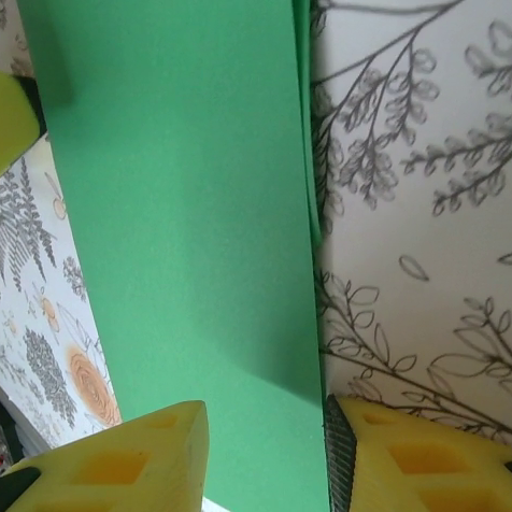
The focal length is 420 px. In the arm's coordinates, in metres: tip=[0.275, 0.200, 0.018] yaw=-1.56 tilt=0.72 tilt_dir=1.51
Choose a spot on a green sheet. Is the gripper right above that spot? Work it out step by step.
Green sheet: at (171, 97)
Going straight down, the gripper lands at: (292, 398)
Offset right in the picture: about -0.032 m
Offset up in the picture: about 0.066 m
Picture right, in the arm's axes = (cos(yaw), sin(yaw)) = (cos(-1.56), sin(-1.56)) = (0.011, -1.000)
Picture up, in the arm's axes = (-sin(yaw), cos(yaw)) = (1.000, 0.011)
Move = offset right * picture right + offset up * picture up = -0.032 * (0.011, -1.000) + 0.066 * (1.000, 0.011) = (0.066, 0.033) m
Target = tip + move = (0.275, 0.200) + (0.066, 0.033) = (0.341, 0.233) m
Distance to move = sqrt(0.066^2 + 0.033^2) = 0.074 m
Lined up (within 0.02 m)? 0.074 >= 0.02, so no
